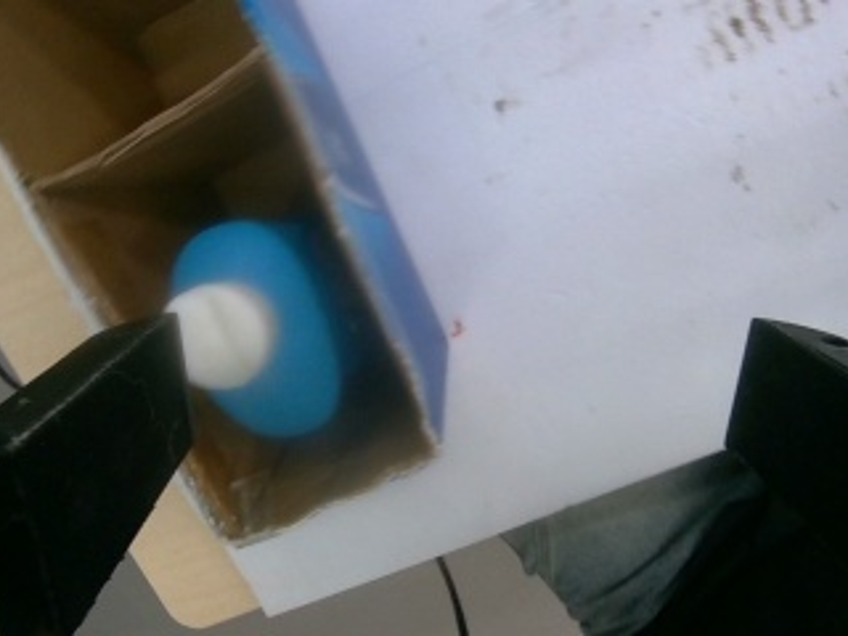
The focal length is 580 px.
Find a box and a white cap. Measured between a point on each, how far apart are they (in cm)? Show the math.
Box: pixel (168, 128), depth: about 21.5 cm
White cap: pixel (226, 319), depth: about 17.0 cm
Offset across the image: about 8.0 cm
Depth offset = 21.5 - 17.0 = 4.5 cm
Distance = sqrt(offset across the image^2 + depth offset^2) = sqrt(8.0^2 + 4.5^2) = 9.2 cm
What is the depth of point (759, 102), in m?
0.324
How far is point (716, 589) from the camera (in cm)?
44.2
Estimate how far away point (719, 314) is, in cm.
35.0
